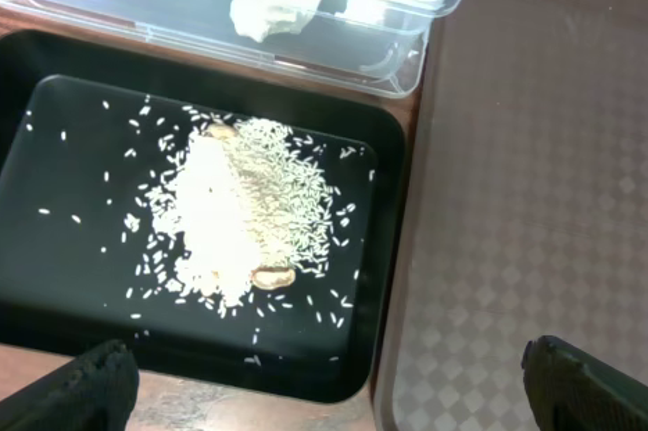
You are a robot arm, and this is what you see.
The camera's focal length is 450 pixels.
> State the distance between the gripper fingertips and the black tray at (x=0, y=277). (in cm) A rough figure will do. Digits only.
28
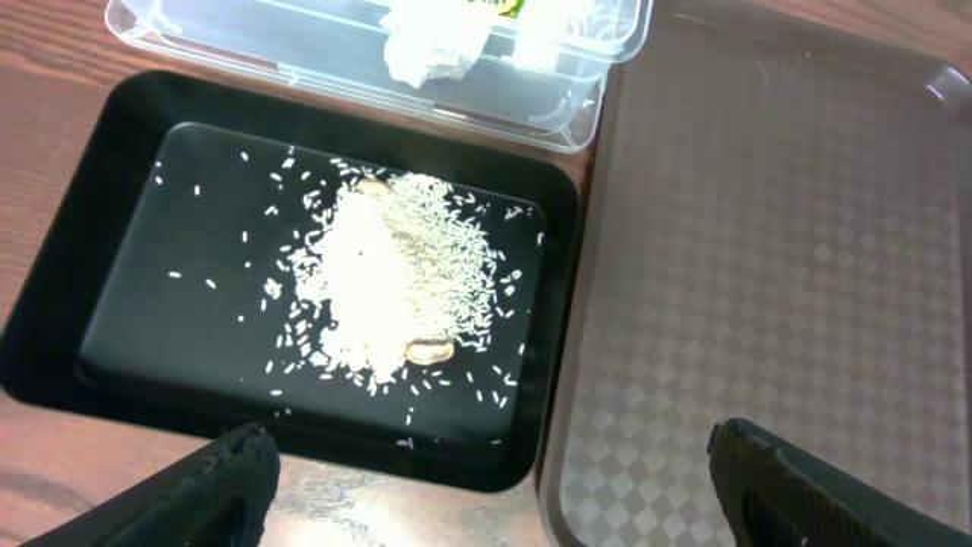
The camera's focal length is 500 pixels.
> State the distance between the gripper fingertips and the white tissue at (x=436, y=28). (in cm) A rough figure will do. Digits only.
23
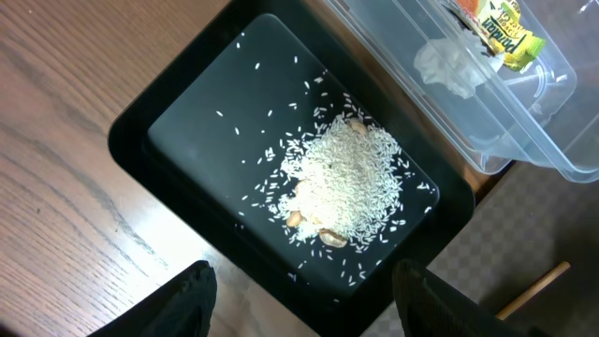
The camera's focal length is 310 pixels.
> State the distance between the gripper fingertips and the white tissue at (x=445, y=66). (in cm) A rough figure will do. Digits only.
21
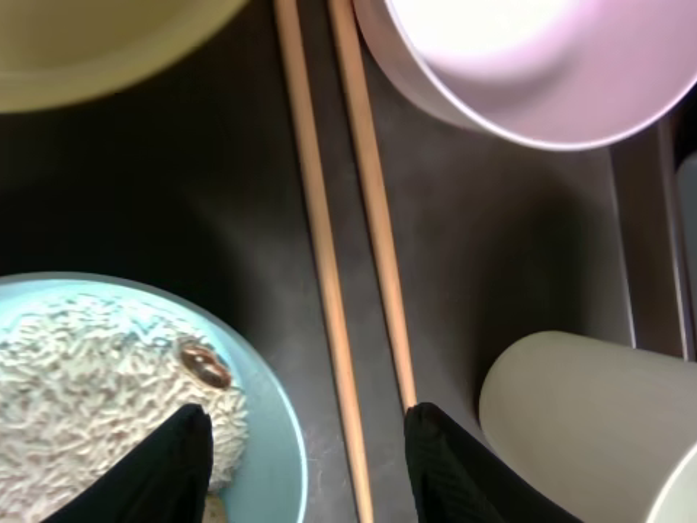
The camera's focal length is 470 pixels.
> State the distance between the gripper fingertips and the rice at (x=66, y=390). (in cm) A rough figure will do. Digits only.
9
